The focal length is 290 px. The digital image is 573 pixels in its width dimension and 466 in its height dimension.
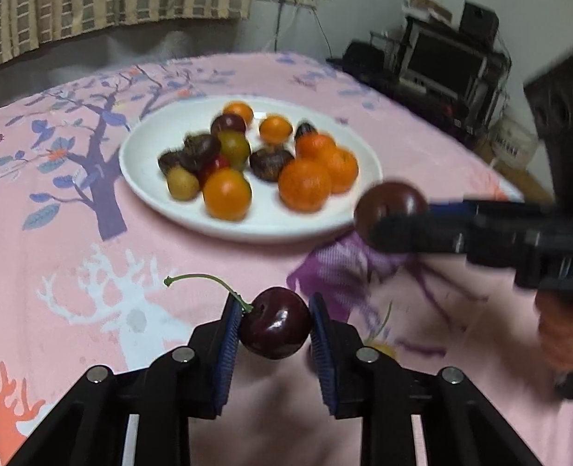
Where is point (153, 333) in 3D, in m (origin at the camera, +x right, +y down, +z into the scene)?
(-0.080, 0.061, 0.152)

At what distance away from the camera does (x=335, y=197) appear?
26.4 cm

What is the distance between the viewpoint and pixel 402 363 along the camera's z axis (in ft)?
0.55

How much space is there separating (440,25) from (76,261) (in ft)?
5.52

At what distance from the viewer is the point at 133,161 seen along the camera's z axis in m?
0.23

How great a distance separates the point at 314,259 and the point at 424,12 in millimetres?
1528

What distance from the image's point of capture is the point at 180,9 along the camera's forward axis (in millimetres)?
716

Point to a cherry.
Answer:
(276, 330)

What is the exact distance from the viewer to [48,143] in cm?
26.2

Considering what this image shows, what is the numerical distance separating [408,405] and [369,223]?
3.47 inches

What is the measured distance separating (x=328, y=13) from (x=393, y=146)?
3.884 ft

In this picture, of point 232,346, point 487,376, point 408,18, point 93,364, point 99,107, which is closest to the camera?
point 232,346

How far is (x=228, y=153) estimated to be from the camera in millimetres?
244

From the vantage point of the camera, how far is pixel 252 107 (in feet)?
1.16

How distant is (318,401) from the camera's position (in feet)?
0.47

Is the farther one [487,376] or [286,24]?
[286,24]

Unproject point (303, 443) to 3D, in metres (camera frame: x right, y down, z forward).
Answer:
(0.010, 0.113, 0.122)

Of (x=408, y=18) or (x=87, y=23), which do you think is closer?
(x=87, y=23)
